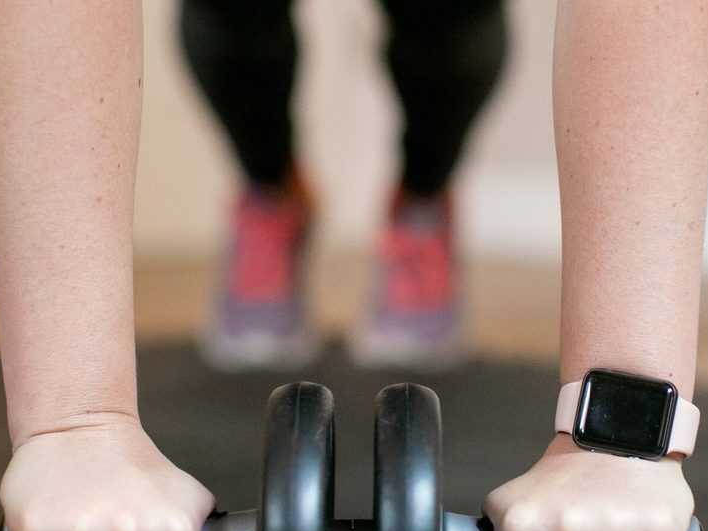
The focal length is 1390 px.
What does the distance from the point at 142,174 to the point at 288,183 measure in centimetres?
135

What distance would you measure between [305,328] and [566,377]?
111 centimetres

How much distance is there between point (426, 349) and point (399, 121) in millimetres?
291

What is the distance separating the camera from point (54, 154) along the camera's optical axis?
2.31 ft

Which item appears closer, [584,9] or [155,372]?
[584,9]

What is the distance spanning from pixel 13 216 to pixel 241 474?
19.5 inches

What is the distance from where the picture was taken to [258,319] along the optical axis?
69.4 inches

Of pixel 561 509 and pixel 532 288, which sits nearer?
pixel 561 509

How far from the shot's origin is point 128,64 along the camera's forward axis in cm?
74

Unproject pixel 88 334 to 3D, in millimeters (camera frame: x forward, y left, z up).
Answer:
(696, 132, -34)

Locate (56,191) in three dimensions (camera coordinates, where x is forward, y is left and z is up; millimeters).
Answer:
(701, 149, 37)

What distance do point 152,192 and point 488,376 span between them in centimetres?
160

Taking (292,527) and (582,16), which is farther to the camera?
(582,16)

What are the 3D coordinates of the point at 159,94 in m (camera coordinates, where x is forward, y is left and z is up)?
(3.10, 0.43, 0.38)

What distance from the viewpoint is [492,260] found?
3054 millimetres

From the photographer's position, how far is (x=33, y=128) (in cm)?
71

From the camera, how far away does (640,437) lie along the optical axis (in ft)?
2.19

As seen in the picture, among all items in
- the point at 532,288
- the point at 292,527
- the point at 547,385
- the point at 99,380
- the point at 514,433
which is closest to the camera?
the point at 292,527

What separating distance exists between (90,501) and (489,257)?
2527 mm

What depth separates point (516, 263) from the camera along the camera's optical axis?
9.89ft

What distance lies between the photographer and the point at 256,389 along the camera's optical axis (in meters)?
1.56

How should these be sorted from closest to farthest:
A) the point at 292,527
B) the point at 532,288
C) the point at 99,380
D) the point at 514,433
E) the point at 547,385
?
the point at 292,527, the point at 99,380, the point at 514,433, the point at 547,385, the point at 532,288

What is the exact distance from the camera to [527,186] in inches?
127
